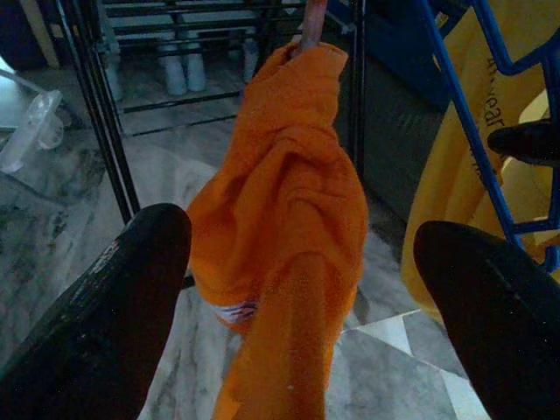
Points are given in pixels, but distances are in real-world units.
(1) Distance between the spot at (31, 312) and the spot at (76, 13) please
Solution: Roughly 61.7 centimeters.
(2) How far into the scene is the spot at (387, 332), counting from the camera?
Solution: Roughly 83.1 centimeters.
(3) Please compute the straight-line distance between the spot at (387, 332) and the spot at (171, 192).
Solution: Roughly 66.6 centimeters.
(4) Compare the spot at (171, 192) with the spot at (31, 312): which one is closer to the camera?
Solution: The spot at (31, 312).
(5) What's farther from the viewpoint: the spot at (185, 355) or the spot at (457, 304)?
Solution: The spot at (185, 355).
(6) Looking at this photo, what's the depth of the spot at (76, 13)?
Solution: Roughly 49.3 centimeters.
